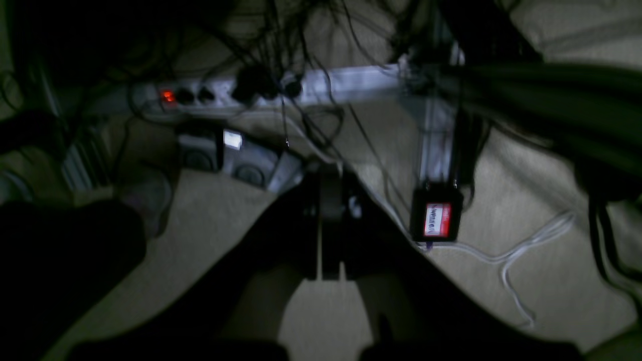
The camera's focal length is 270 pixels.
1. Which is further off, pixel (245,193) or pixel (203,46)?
Pixel (245,193).
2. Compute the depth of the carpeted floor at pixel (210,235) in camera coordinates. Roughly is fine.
76cm.
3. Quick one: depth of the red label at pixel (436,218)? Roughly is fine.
61cm.
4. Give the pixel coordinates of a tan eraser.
Not in view.
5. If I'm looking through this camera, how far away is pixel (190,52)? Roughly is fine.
54cm.
